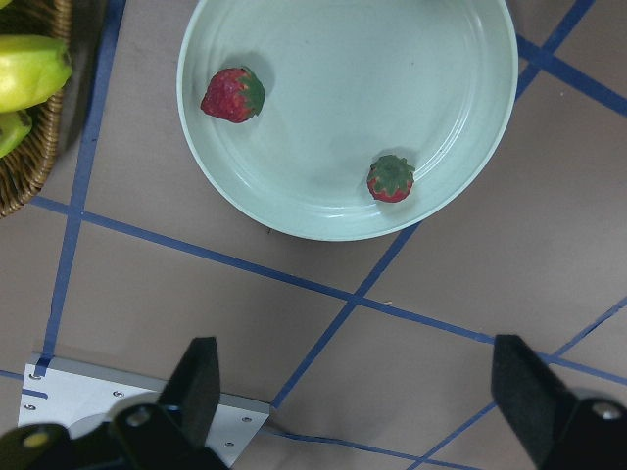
The plate at (366, 78) is where the strawberry at (233, 98) has to end up. Which way does it move, left or right?
Right.
So the gripper opens to 4.5 cm. Is the strawberry at (233, 98) narrow enough for it? Reply YES or NO.
YES.
